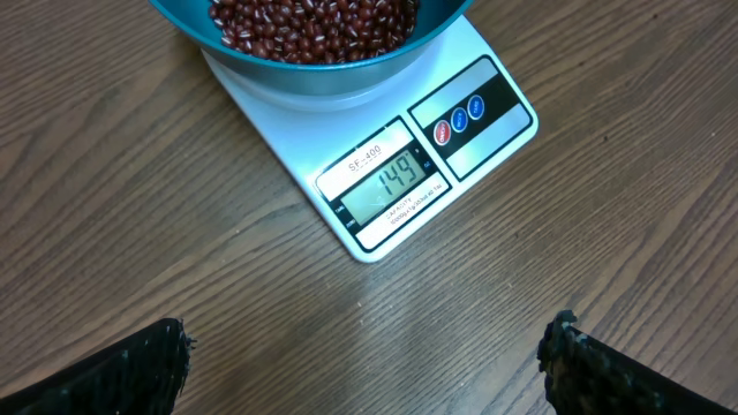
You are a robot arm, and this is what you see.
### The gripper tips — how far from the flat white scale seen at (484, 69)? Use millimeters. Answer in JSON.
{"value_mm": 205}

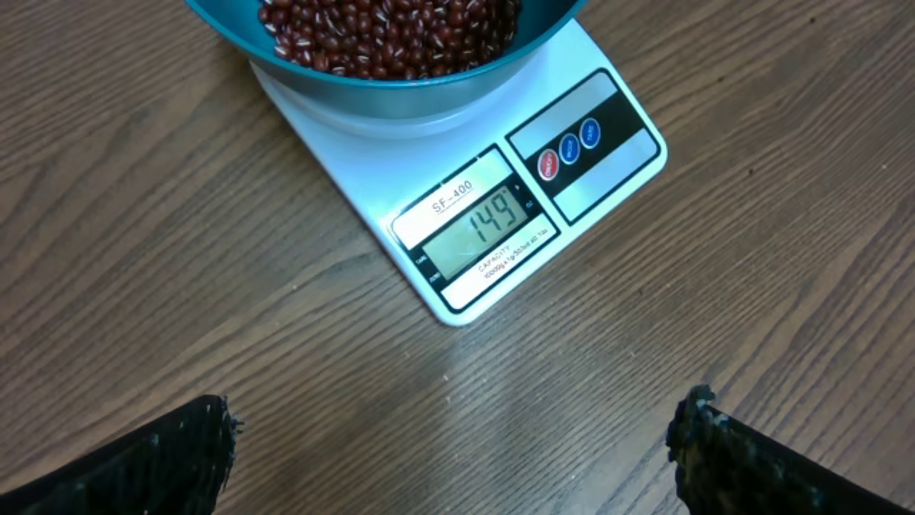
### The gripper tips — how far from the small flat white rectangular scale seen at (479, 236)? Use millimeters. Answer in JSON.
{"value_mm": 138}

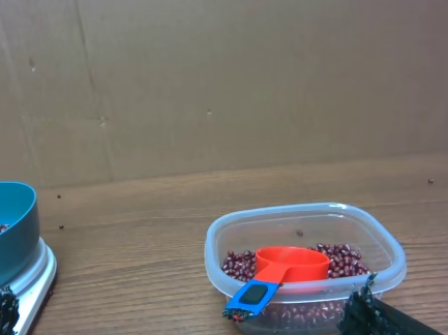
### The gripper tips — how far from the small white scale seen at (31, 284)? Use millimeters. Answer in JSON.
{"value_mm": 312}

